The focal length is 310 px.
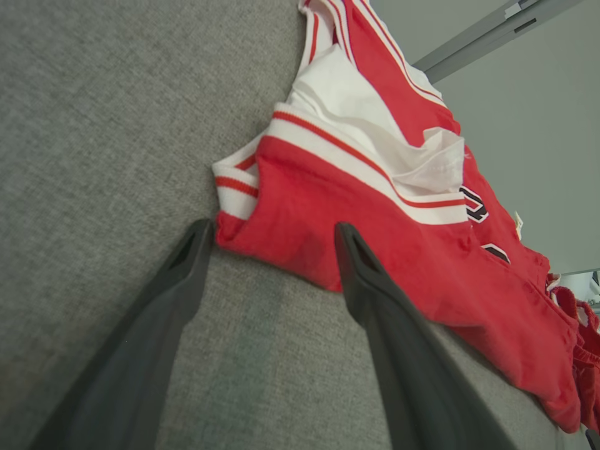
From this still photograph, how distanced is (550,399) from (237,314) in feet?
1.014

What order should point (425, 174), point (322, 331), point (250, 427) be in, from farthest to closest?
point (425, 174), point (322, 331), point (250, 427)

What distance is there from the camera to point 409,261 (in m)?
0.157

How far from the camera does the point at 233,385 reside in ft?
0.295

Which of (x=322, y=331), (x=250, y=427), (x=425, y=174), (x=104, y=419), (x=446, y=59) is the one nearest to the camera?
(x=104, y=419)

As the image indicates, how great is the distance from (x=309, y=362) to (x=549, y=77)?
75.6 cm

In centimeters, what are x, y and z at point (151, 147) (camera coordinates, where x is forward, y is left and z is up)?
(8.6, 4.3, 2.3)

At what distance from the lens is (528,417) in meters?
0.263

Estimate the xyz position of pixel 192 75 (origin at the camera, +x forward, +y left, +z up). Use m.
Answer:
(0.102, 0.037, 0.052)

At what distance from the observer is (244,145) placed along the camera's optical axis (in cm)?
11.2

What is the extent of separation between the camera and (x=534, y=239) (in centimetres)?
99.4

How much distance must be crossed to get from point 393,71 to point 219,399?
0.790ft

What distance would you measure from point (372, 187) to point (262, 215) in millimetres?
60

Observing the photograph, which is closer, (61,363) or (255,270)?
(61,363)

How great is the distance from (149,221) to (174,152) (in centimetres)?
2.4

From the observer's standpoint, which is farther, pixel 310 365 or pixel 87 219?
pixel 310 365

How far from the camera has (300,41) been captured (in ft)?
0.526

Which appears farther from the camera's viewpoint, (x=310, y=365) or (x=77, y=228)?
(x=310, y=365)

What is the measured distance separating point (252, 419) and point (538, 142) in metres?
0.865

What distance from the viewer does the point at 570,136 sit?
700 mm

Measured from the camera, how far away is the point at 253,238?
99mm

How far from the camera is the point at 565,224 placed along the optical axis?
3.014 feet

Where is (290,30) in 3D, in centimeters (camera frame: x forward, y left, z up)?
(15.8, 0.5, 10.1)
